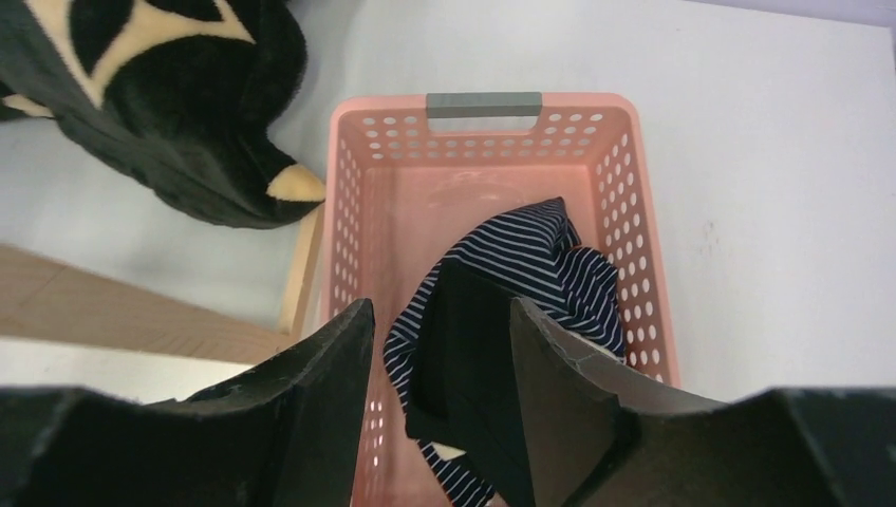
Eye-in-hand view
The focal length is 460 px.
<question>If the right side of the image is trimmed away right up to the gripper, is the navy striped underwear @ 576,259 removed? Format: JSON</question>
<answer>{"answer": "yes"}</answer>
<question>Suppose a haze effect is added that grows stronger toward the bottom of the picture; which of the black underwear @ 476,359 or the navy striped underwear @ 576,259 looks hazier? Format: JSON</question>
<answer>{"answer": "the black underwear"}</answer>
